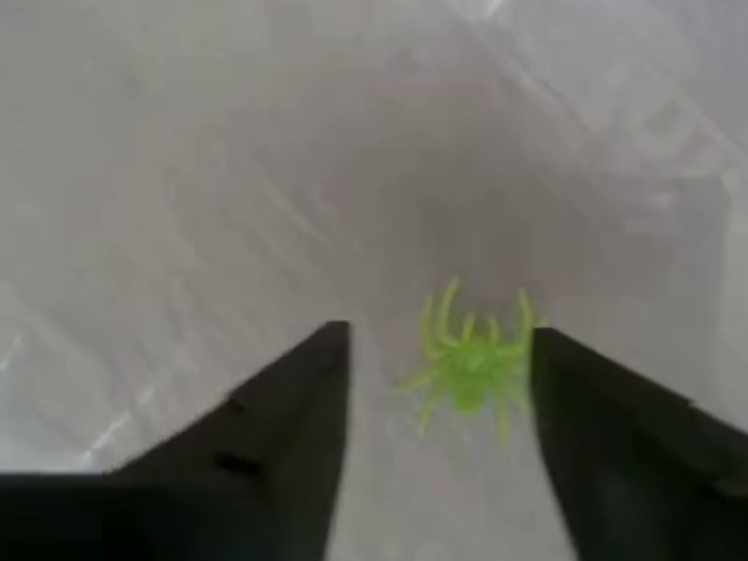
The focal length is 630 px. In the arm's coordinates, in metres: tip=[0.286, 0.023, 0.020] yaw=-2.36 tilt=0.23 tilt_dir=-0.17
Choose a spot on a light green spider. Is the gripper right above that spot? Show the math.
Light green spider: pixel (473, 365)
Going straight down, the gripper lands at: (453, 333)
Error right in the image ≈ 0.004 m
Error up in the image ≈ -0.006 m
Image right, in the arm's axes = (cos(yaw), sin(yaw)) = (cos(-2.36), sin(-2.36)) = (-0.710, -0.704)
Image up, in the arm's axes = (-sin(yaw), cos(yaw)) = (0.704, -0.710)
Move = error right × image right + error up × image up = 0.004 × (-0.710, -0.704) + (-0.006) × (0.704, -0.710) = (-0.007, 0.001) m
New position = tip + move = (0.286, 0.023) + (-0.007, 0.001) = (0.279, 0.024) m
Distance to move = √((-0.007)² + 0.001²) = 0.007 m
Lined up (within 0.02 m)? 0.007 < 0.02, so yes
